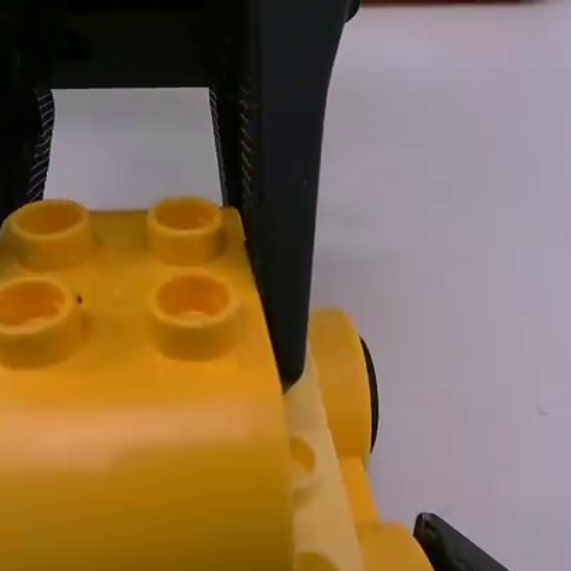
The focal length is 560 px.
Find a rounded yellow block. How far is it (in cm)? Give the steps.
Location: (335, 346)
Edge pixels: (327, 308), (363, 463)
Size in pixels = sqrt((363 - 327)^2 + (463 - 308)^2) = 159 px
Real size ≈ 3.0 cm
Distance = focal length * real size / size in pixels = 560 * 3.0 / 159 = 10.6 cm
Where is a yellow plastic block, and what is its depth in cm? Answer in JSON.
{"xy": [109, 495], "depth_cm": 4.8}
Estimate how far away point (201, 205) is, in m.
0.07
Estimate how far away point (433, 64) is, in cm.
27.4
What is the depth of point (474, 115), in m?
0.23
